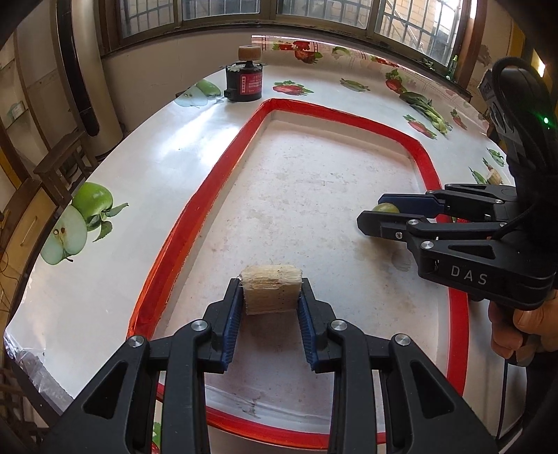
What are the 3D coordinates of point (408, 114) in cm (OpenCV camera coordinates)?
(30.5, -24.8, 34.3)

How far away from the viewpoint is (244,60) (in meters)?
0.241

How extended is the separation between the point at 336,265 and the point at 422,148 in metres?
0.198

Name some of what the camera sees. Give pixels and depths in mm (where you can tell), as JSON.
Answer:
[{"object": "pale beige banana chunk", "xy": [271, 287], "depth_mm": 101}, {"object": "grape", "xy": [385, 209]}, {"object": "red-rimmed tray", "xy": [209, 189], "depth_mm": 148}]

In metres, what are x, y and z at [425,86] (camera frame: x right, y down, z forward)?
(0.476, -0.432, 0.405)

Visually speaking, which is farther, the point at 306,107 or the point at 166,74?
the point at 166,74

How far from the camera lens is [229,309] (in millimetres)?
92

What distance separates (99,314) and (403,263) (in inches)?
9.17

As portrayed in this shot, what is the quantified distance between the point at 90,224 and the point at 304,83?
43.0 centimetres

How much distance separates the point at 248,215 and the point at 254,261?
38 mm

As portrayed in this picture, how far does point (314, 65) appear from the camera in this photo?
1.448 feet

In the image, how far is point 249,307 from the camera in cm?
10.7

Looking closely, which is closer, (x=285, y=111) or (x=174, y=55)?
(x=285, y=111)

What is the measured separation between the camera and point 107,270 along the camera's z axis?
0.128m

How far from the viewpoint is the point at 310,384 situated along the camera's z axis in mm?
99

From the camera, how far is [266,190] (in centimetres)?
17.9

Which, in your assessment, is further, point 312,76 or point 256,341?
point 312,76

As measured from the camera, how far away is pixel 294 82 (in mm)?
363
